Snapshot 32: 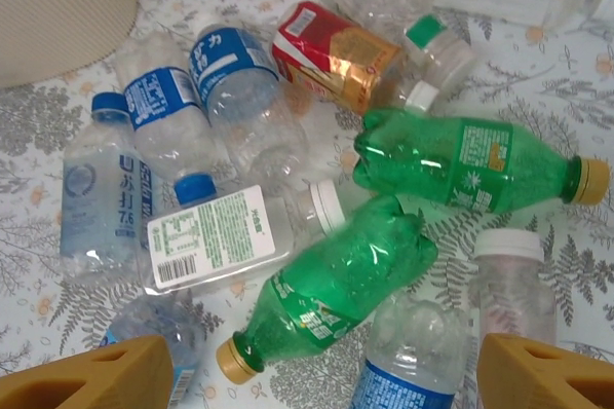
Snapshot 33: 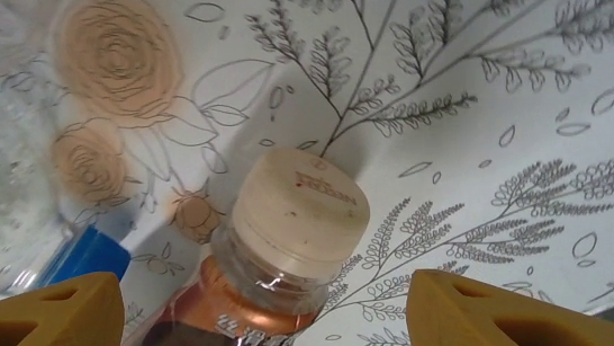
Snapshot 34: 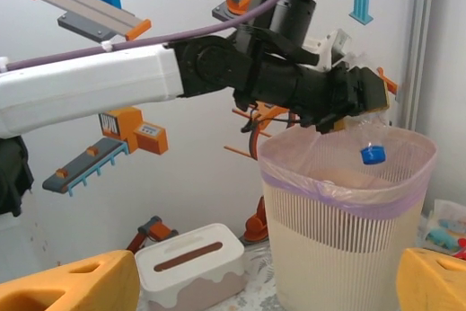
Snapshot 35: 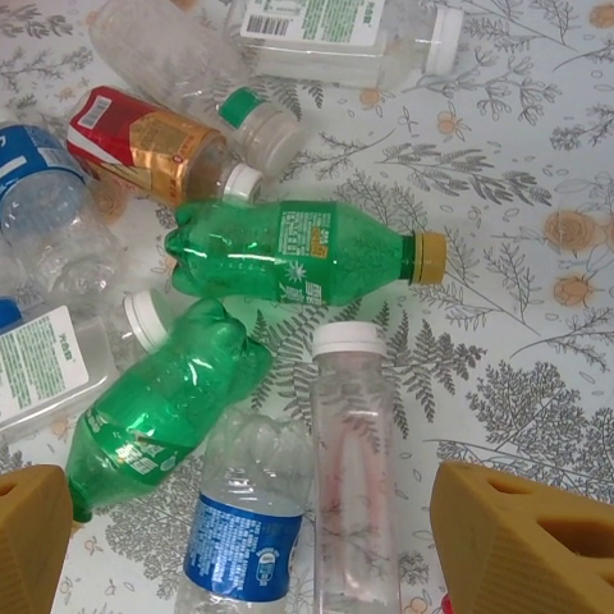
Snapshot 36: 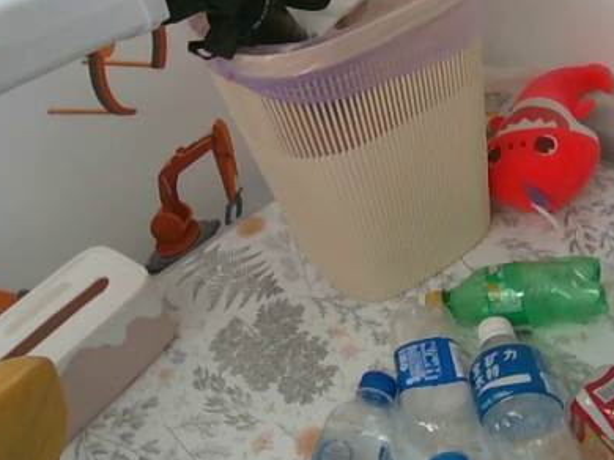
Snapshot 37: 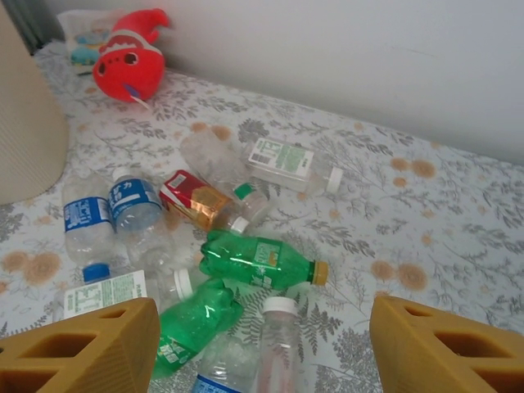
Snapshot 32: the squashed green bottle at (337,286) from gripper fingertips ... 6.1 inches.
